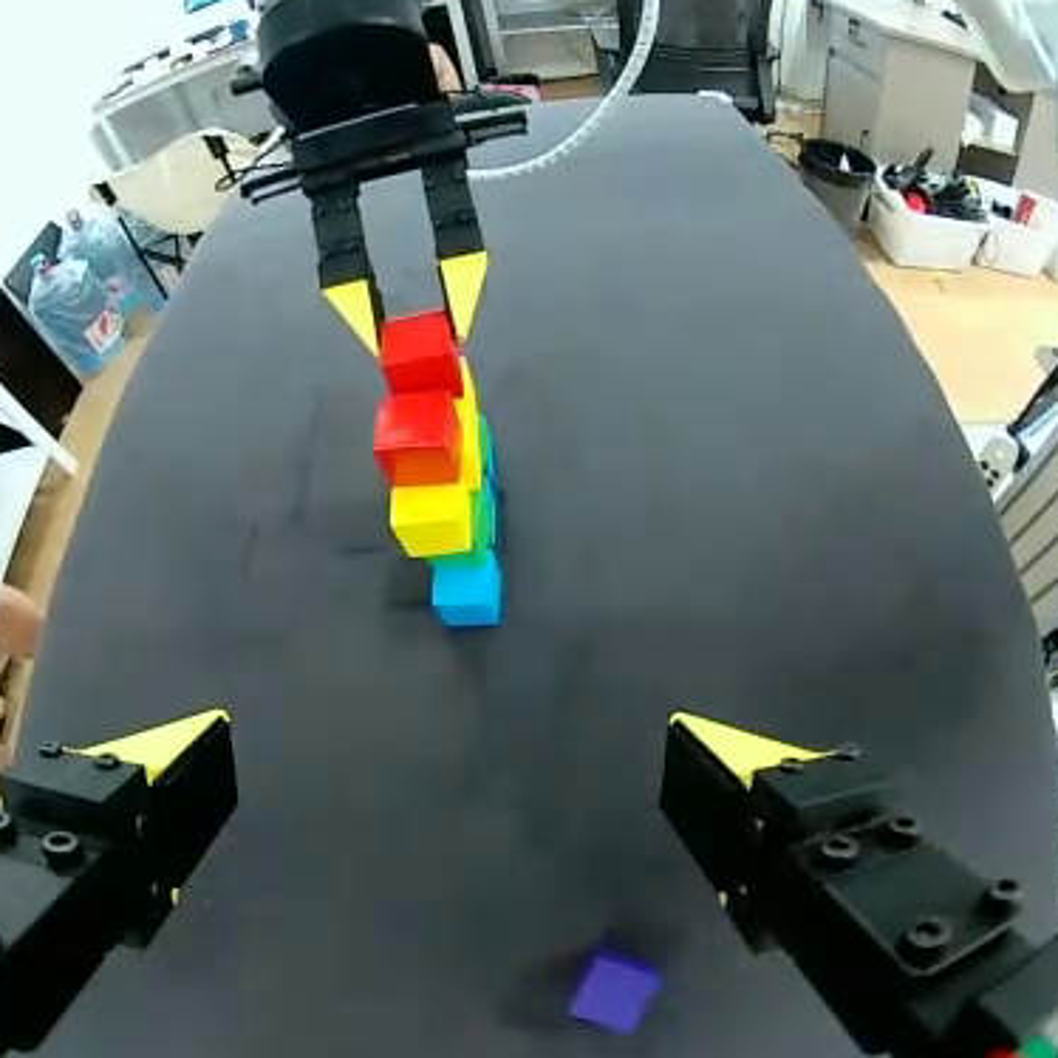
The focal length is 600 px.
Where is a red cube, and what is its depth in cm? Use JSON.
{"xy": [414, 422], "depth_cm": 24.1}
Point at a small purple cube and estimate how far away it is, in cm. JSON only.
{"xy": [618, 988], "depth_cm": 17.8}
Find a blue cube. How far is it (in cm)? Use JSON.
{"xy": [465, 584], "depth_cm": 29.3}
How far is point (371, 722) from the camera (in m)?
0.30
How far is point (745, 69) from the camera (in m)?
1.21
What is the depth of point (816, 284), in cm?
39.3
